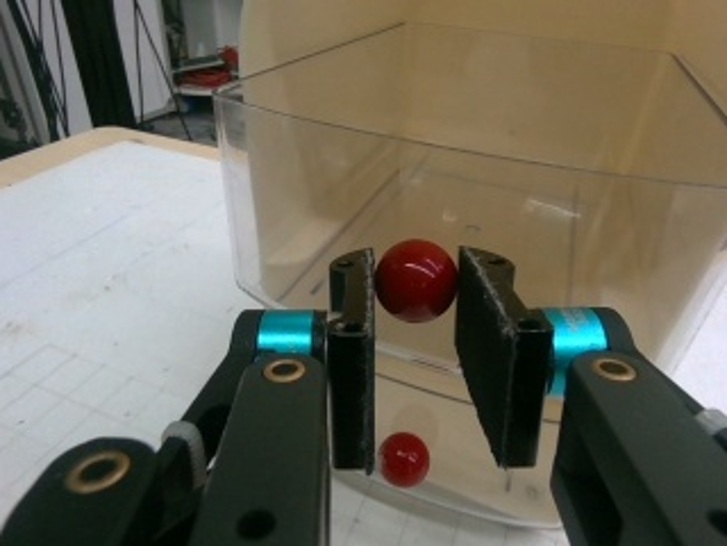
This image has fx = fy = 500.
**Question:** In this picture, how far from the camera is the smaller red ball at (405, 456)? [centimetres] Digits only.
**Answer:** 15.7

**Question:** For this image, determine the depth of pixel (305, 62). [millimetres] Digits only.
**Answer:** 166

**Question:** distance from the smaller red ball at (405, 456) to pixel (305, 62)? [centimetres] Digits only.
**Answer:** 13.3

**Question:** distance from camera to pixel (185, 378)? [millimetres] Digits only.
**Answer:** 257

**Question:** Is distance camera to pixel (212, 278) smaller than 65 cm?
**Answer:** Yes

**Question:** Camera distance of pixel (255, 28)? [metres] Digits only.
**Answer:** 0.134

